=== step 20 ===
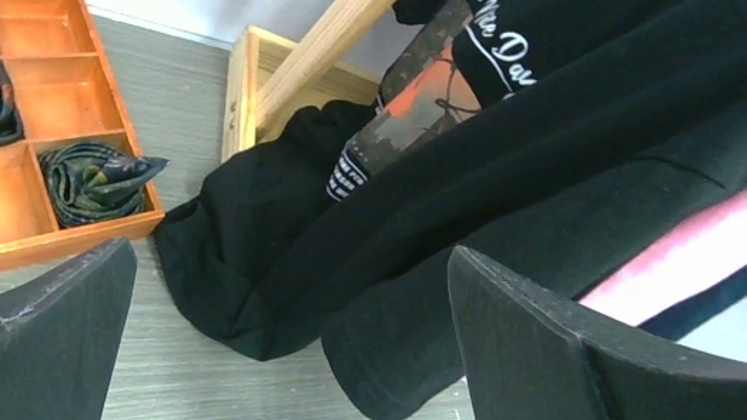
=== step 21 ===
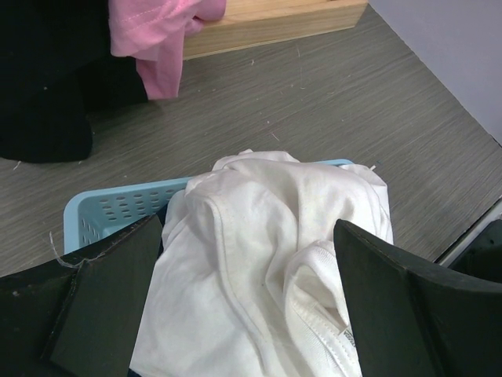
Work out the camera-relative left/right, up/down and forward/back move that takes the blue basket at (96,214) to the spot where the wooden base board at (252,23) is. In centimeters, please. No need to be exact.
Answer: right: 15, then up: 27, then forward: 16
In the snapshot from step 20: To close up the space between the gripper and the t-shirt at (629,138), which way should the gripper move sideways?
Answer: right
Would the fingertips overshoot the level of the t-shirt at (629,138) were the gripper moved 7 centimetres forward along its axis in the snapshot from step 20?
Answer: no
